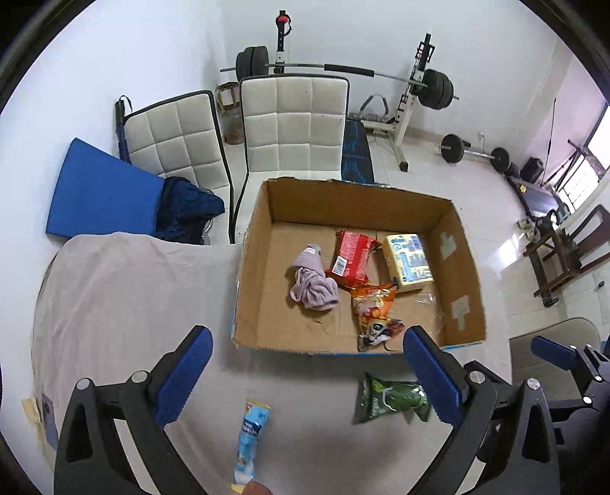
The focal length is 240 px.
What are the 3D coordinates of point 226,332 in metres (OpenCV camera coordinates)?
(-0.125, 0.112, 0.341)

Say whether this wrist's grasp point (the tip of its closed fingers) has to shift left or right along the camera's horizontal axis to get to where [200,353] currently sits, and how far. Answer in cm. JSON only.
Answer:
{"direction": "left", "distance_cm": 4.7}

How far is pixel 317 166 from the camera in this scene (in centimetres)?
92.8

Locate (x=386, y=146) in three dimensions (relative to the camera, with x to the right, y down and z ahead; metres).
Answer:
(0.700, -1.000, 1.781)

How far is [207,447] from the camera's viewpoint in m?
0.25

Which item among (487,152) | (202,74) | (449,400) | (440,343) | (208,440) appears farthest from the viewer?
(487,152)

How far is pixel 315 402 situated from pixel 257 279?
0.671 feet

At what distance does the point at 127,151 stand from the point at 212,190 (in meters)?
0.41

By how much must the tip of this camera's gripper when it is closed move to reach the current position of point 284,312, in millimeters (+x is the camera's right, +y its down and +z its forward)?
(-33, 44, 223)

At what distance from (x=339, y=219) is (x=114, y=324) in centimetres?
47.8

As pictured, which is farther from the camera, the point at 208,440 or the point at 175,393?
the point at 208,440

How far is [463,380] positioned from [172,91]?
139.1 cm

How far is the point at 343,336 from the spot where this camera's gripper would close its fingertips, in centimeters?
23.2

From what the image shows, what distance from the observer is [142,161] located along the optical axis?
2.248 ft

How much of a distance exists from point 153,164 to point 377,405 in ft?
3.32

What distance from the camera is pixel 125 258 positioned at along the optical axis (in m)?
0.38

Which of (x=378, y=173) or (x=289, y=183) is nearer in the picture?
(x=289, y=183)

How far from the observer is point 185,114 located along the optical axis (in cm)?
61.2

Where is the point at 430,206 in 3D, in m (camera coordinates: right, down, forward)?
(0.220, -0.097, 0.366)

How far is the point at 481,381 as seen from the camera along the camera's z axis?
0.06 m

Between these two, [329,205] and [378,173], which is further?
[378,173]

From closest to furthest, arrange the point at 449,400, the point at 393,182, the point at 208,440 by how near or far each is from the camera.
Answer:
the point at 449,400, the point at 208,440, the point at 393,182

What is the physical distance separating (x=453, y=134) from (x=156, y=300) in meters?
2.36

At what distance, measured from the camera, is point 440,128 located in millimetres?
1748

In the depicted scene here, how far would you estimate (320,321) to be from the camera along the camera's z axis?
0.35 meters

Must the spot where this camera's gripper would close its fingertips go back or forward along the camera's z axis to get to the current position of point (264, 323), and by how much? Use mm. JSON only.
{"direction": "forward", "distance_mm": 211}

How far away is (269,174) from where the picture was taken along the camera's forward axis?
0.93 m
